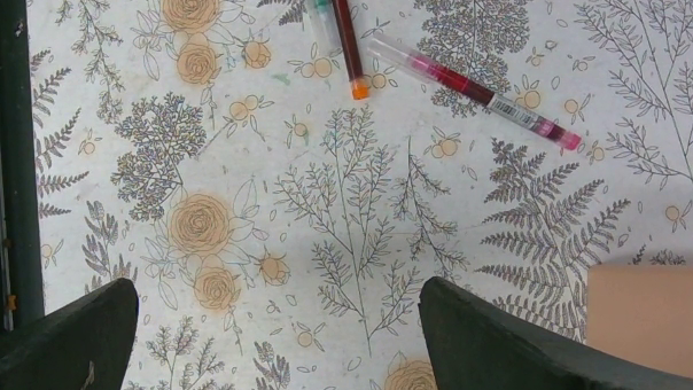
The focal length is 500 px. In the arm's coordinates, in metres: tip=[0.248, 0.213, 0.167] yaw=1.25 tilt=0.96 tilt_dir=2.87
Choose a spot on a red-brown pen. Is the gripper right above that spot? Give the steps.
Red-brown pen: at (341, 7)
Spot straight below the gripper: (298, 279)
Gap right in the image ~ 0.028 m
Gap up in the image ~ 0.172 m
Image right, in the arm's axes = (cos(yaw), sin(yaw)) = (cos(1.25), sin(1.25)) = (0.315, 0.949)
Image up, in the arm's axes = (-sin(yaw), cos(yaw)) = (-0.949, 0.315)
Move = gap right * image right + gap up * image up = 0.028 * (0.315, 0.949) + 0.172 * (-0.949, 0.315) = (-0.154, 0.081) m
Target = tip + move = (0.248, 0.213) + (-0.154, 0.081) = (0.094, 0.294) m
Distance to move = sqrt((-0.154)**2 + 0.081**2) = 0.174 m
Lined up (within 0.02 m)? 0.174 >= 0.02, so no
